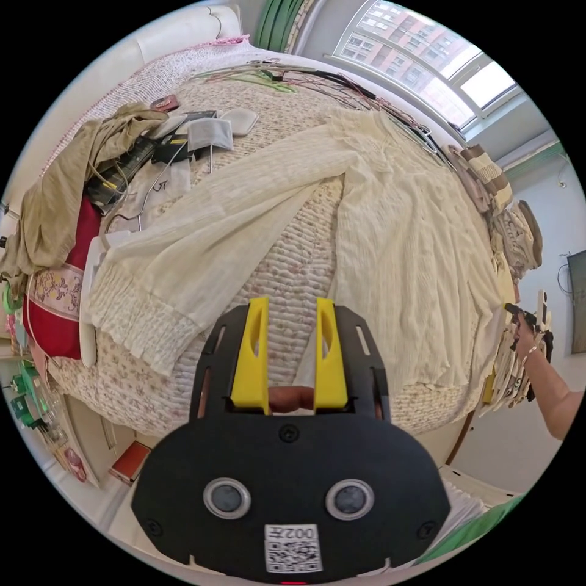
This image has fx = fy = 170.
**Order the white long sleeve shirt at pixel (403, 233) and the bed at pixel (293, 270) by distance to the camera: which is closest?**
The bed.

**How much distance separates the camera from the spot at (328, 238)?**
9.2 in.

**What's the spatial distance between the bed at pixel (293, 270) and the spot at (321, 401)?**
6.5 in.

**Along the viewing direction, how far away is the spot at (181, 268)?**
6.3 in.

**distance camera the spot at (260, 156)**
9.0 in.

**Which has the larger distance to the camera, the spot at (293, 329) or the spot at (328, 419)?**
The spot at (293, 329).

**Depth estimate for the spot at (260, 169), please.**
8.8 in.

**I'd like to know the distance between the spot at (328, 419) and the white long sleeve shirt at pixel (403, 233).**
12.0 in.

